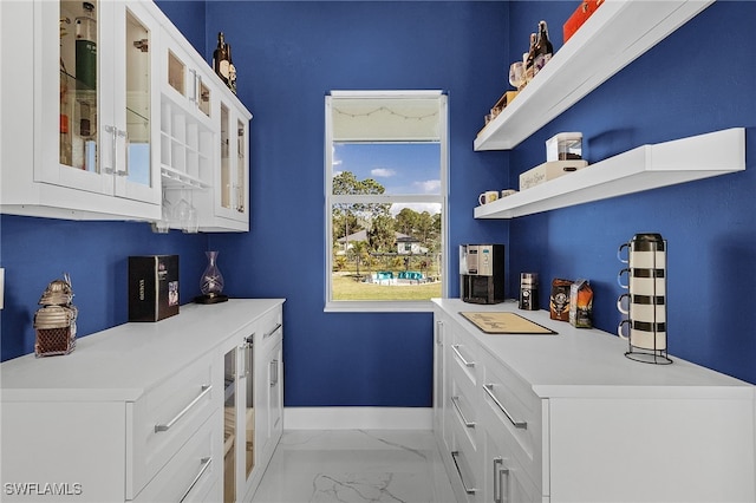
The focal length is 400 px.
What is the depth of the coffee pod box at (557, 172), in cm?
170.4
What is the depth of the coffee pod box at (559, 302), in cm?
193.1
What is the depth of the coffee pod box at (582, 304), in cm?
175.1
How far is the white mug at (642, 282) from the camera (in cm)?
121.1
